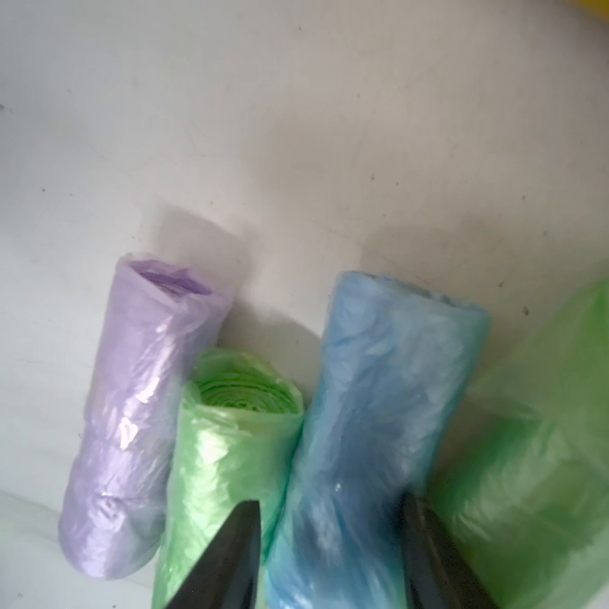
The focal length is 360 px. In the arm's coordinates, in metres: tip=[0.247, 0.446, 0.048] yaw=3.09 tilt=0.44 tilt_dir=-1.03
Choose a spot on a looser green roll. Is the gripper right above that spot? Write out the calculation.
Looser green roll: pixel (224, 439)
Where the gripper would land: (332, 520)
Error right in the image ≈ -0.032 m
Error up in the image ≈ 0.017 m
Image right, in the arm's axes = (cos(yaw), sin(yaw)) = (cos(3.09), sin(3.09)) = (-0.999, 0.052)
Image up, in the arm's axes = (-sin(yaw), cos(yaw)) = (-0.052, -0.999)
Move = error right × image right + error up × image up = -0.032 × (-0.999, 0.052) + 0.017 × (-0.052, -0.999) = (0.031, -0.019) m
Target = tip + move = (0.247, 0.446) + (0.031, -0.019) = (0.278, 0.427) m
Distance to move = √(0.031² + (-0.019)²) = 0.036 m
Lined up (within 0.02 m)? 0.036 ≥ 0.02, so no
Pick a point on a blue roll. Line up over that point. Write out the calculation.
Blue roll: pixel (403, 338)
Where the gripper would land: (332, 520)
Error right in the image ≈ 0.018 m
Error up in the image ≈ 0.047 m
Image right, in the arm's axes = (cos(yaw), sin(yaw)) = (cos(3.09), sin(3.09)) = (-0.999, 0.052)
Image up, in the arm's axes = (-sin(yaw), cos(yaw)) = (-0.052, -0.999)
Move = error right × image right + error up × image up = 0.018 × (-0.999, 0.052) + 0.047 × (-0.052, -0.999) = (-0.020, -0.046) m
Target = tip + move = (0.247, 0.446) + (-0.020, -0.046) = (0.227, 0.400) m
Distance to move = √((-0.020)² + (-0.046)²) = 0.050 m
Lined up before moving (within 0.02 m)? 0.050 ≥ 0.02, so no
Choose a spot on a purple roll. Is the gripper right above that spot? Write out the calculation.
Purple roll: pixel (167, 311)
Where the gripper would land: (332, 520)
Error right in the image ≈ -0.051 m
Error up in the image ≈ 0.050 m
Image right, in the arm's axes = (cos(yaw), sin(yaw)) = (cos(3.09), sin(3.09)) = (-0.999, 0.052)
Image up, in the arm's axes = (-sin(yaw), cos(yaw)) = (-0.052, -0.999)
Move = error right × image right + error up × image up = -0.051 × (-0.999, 0.052) + 0.050 × (-0.052, -0.999) = (0.048, -0.053) m
Target = tip + move = (0.247, 0.446) + (0.048, -0.053) = (0.295, 0.393) m
Distance to move = √(0.048² + (-0.053)²) = 0.072 m
Lined up (within 0.02 m)? 0.072 ≥ 0.02, so no
